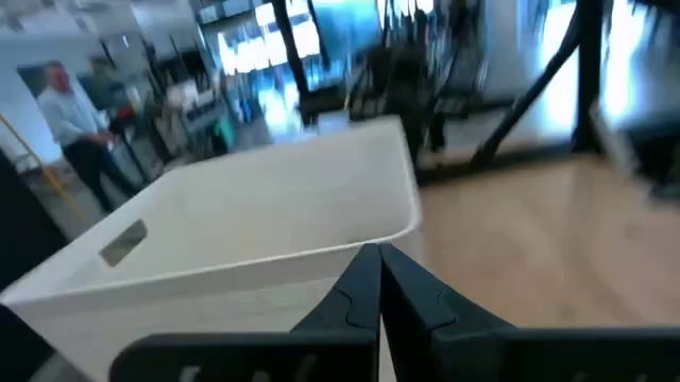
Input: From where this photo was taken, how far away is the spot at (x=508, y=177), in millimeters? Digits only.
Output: 680
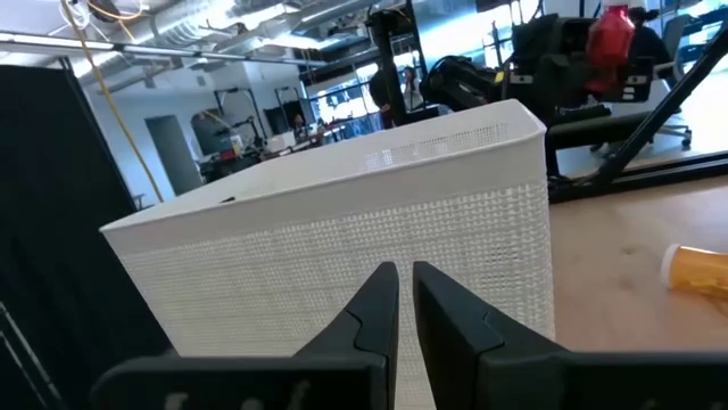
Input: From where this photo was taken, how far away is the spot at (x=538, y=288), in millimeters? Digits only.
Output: 232
